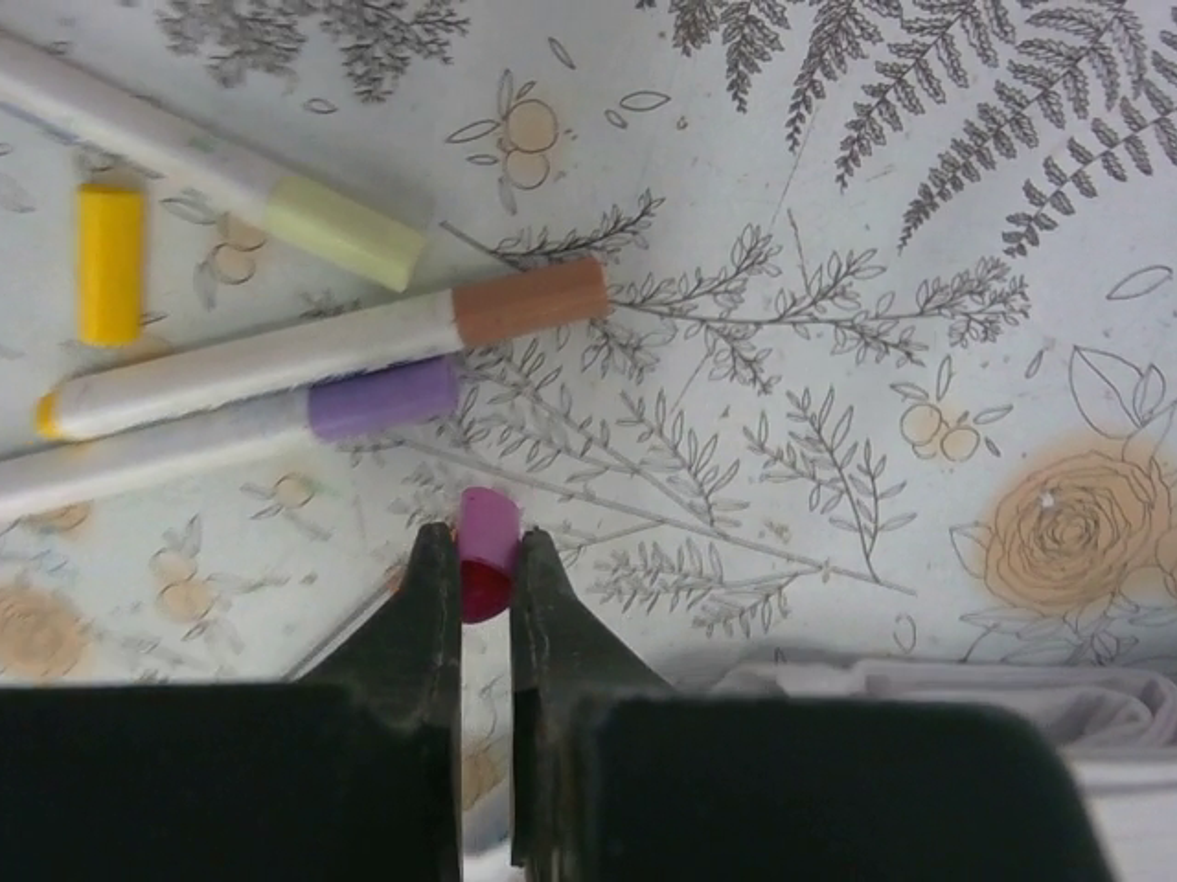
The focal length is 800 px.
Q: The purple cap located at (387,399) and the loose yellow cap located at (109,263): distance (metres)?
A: 0.061 metres.
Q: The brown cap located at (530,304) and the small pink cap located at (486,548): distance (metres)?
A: 0.054 metres.
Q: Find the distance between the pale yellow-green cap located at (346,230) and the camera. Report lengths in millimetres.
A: 152 millimetres.
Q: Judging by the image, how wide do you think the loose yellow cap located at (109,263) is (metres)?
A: 0.013 metres.
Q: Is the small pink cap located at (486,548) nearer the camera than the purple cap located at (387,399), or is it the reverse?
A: The small pink cap.
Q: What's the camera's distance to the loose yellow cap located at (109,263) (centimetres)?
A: 15.8 centimetres.
